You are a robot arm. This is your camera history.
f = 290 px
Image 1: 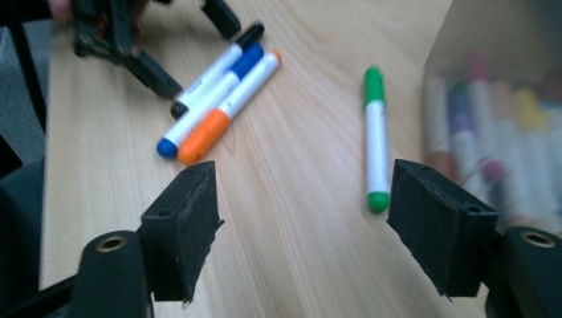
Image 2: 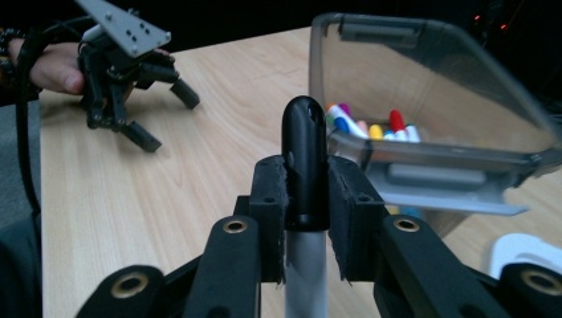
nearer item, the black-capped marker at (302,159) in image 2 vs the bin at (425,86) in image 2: The black-capped marker
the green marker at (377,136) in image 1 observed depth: 8.2in
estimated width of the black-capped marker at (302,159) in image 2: 0.6in
